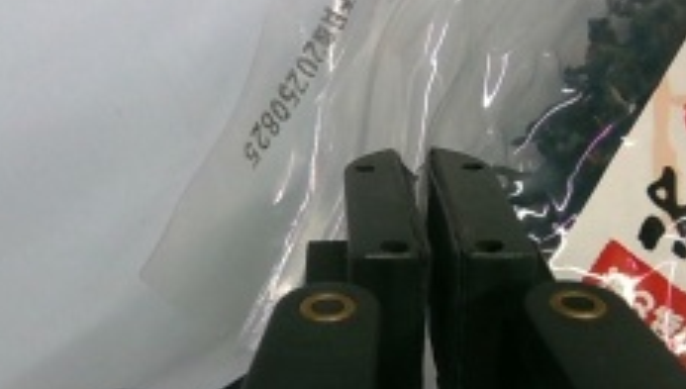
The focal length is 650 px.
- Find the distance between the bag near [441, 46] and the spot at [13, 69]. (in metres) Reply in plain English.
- From the bag near [441, 46] to the spot at [13, 69] it is 0.079 metres.
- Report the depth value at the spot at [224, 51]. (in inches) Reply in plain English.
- Relative to the camera, the spot at [224, 51] sits at a depth of 5.0 inches.
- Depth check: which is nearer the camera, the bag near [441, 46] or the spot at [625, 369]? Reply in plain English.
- In the depth comparison of the bag near [441, 46] and the spot at [625, 369], the closer one is the spot at [625, 369].
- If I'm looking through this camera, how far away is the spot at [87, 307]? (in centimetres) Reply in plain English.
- The spot at [87, 307] has a depth from the camera of 10.7 centimetres.
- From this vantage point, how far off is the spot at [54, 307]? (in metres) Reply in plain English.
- The estimated depth of the spot at [54, 307] from the camera is 0.107 metres.
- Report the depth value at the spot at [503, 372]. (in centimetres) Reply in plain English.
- The camera sees the spot at [503, 372] at a depth of 8.1 centimetres.
